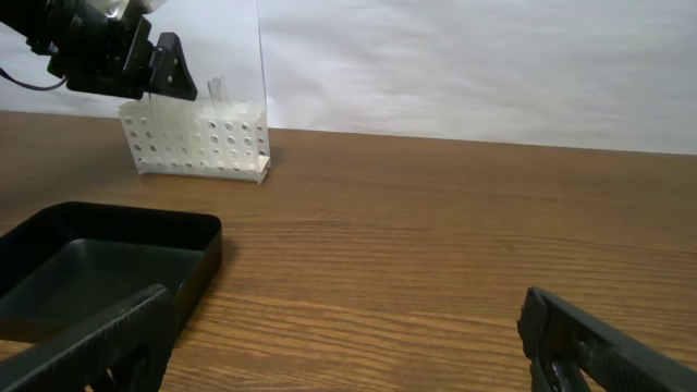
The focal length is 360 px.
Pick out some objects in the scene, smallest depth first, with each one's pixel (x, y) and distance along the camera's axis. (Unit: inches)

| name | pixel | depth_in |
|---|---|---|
| black plastic bin | [66, 264] | 13.5 |
| white perforated basket | [166, 135] | 17.7 |

